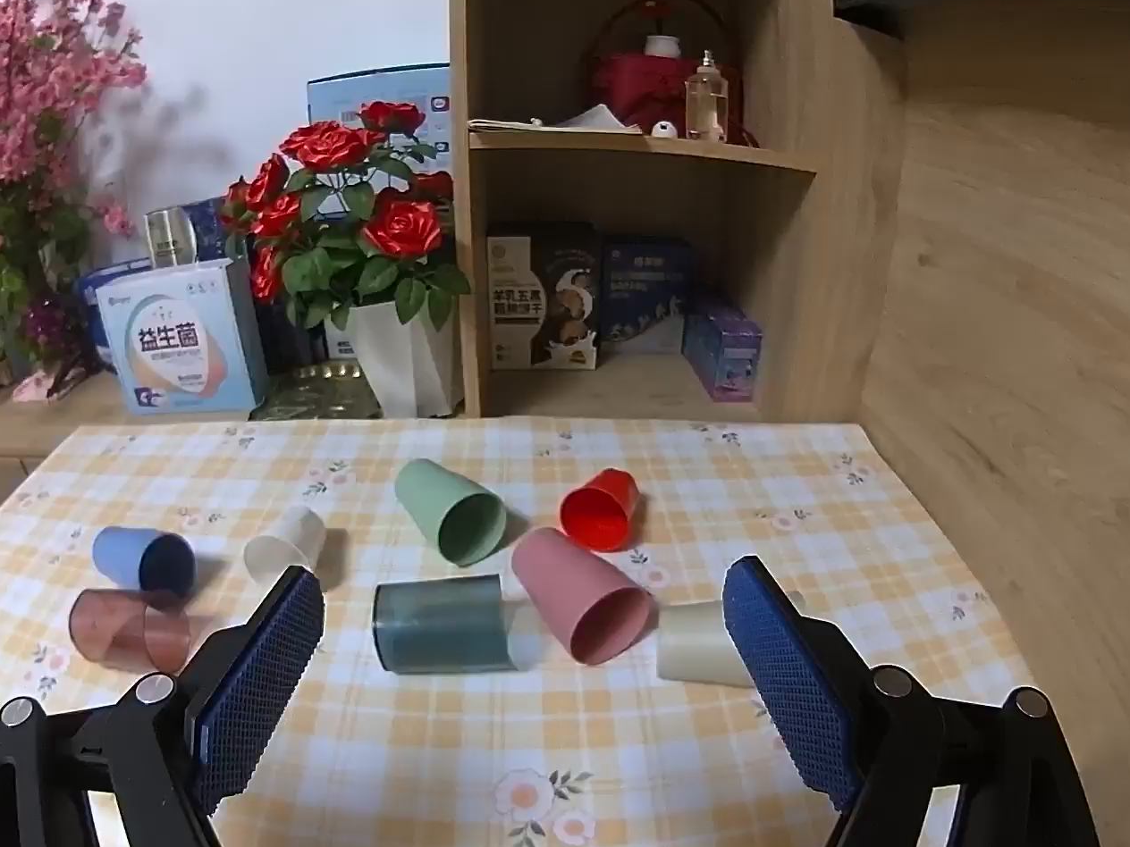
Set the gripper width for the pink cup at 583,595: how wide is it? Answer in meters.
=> 0.065
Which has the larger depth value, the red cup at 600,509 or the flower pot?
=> flower pot
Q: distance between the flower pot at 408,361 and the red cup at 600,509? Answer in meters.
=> 0.318
